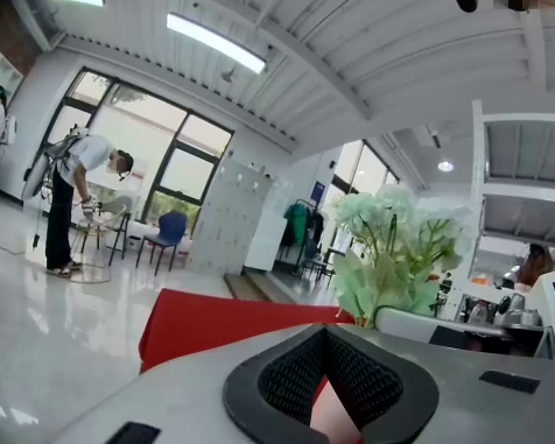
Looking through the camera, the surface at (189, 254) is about 8.6 ft away.
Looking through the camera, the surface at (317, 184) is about 12.9 ft away.
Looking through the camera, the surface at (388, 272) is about 0.4 ft away.
